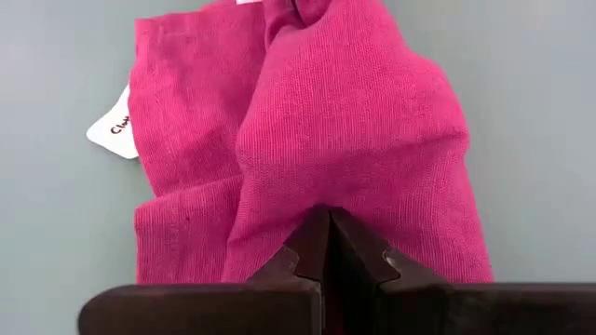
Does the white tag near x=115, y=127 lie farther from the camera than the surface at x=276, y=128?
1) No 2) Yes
2
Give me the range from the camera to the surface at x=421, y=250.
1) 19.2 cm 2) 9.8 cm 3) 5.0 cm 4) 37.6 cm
2
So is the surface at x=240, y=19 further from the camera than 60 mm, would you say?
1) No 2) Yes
2
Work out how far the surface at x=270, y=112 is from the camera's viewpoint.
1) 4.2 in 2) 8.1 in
1
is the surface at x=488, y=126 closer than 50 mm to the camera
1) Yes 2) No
2
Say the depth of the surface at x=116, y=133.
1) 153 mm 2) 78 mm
1
